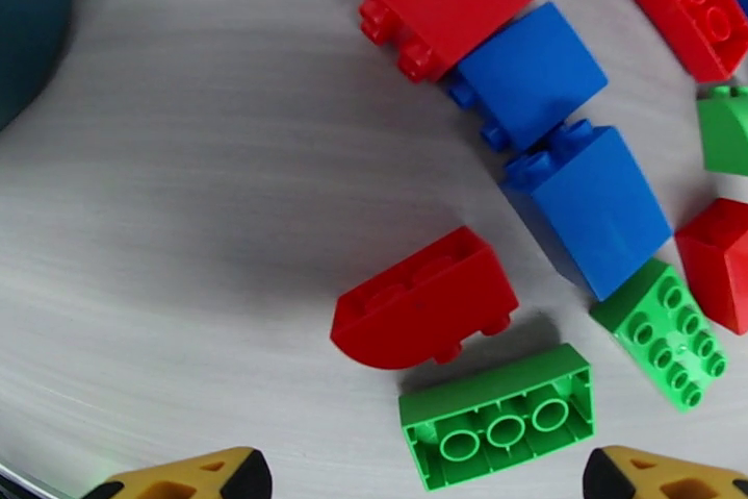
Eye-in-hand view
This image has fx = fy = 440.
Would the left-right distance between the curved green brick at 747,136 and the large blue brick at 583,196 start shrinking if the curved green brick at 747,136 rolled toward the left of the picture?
yes
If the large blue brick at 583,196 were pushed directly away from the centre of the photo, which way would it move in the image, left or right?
right
